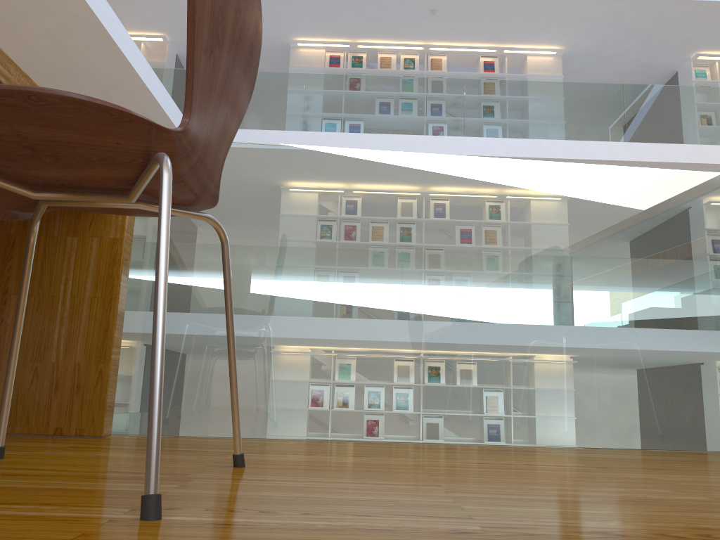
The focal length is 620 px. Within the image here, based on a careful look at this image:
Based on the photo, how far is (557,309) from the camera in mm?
1647

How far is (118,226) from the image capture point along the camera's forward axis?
1.47 meters

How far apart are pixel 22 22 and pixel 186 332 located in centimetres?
453

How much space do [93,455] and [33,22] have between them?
4.96 m

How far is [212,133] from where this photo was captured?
81 centimetres

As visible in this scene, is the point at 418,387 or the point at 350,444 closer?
the point at 350,444

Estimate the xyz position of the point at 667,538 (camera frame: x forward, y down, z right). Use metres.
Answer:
(0.52, 0.22, 0.26)

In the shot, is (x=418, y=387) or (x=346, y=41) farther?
(x=346, y=41)

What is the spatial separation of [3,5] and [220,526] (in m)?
5.42

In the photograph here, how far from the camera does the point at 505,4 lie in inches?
293

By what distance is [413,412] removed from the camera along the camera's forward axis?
5.13 ft

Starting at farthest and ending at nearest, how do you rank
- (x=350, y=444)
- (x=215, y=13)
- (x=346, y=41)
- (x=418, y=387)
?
(x=346, y=41) → (x=418, y=387) → (x=350, y=444) → (x=215, y=13)

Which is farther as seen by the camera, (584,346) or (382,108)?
(382,108)

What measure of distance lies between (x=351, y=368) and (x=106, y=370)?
0.57m

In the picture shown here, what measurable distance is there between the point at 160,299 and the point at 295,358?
989 millimetres

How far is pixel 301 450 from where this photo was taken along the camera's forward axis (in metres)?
1.25

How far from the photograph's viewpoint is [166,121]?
249 inches

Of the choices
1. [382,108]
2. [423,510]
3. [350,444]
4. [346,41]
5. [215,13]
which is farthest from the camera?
[346,41]

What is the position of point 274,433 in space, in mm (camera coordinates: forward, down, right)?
(1523, 399, -209)

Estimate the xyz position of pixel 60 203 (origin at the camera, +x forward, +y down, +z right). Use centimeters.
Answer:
(81, -9, -39)

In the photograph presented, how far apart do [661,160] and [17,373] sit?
6.95m

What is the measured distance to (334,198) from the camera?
1.65 m

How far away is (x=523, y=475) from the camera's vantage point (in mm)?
939
